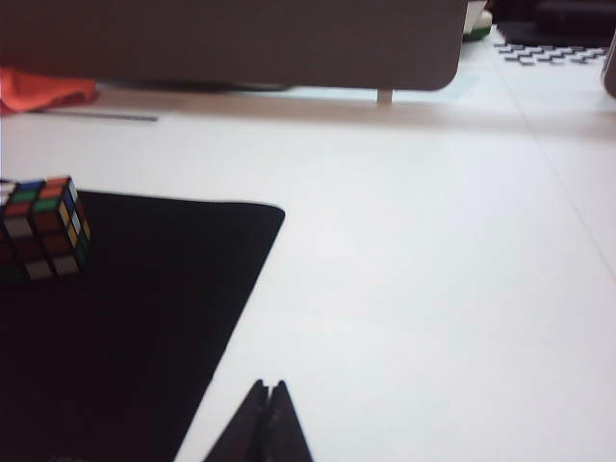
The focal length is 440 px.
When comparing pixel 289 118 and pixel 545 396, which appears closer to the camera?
pixel 545 396

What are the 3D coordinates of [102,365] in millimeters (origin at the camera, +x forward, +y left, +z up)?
(270, 129, -83)

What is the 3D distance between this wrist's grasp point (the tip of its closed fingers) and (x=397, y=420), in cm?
16.8

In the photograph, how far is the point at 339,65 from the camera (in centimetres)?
66.2

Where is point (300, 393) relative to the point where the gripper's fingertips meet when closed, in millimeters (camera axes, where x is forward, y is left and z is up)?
(159, -2, -58)

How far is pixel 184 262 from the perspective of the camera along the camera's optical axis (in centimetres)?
35.4

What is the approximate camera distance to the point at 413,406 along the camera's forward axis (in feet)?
0.810

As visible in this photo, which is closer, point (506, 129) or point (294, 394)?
point (294, 394)

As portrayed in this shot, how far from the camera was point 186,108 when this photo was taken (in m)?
0.681

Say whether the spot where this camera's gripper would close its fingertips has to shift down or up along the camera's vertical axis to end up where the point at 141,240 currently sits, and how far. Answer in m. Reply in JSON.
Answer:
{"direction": "up", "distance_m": 0.028}

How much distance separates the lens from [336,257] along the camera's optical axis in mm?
361

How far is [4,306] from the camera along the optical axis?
1.033ft

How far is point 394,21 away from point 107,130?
425mm

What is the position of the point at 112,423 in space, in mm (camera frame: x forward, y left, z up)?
(237, 109, -104)

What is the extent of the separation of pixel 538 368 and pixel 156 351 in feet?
0.776

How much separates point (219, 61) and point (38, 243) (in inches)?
18.39

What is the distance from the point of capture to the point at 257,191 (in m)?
0.458

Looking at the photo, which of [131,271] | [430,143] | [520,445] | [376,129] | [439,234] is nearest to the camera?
[520,445]

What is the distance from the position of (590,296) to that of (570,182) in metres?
0.190

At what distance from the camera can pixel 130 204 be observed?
0.433 meters

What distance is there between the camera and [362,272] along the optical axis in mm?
345

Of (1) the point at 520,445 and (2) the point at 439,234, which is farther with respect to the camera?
(2) the point at 439,234

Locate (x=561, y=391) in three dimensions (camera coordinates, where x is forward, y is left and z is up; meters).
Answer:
(0.254, -0.143, -0.093)

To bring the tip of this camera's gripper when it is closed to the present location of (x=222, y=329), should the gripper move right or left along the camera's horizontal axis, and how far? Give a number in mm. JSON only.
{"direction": "left", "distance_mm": 52}

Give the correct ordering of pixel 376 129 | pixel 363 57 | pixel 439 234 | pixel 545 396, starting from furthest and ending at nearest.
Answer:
pixel 363 57 → pixel 376 129 → pixel 439 234 → pixel 545 396

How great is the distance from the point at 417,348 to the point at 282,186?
244mm

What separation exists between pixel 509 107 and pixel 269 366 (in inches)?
22.71
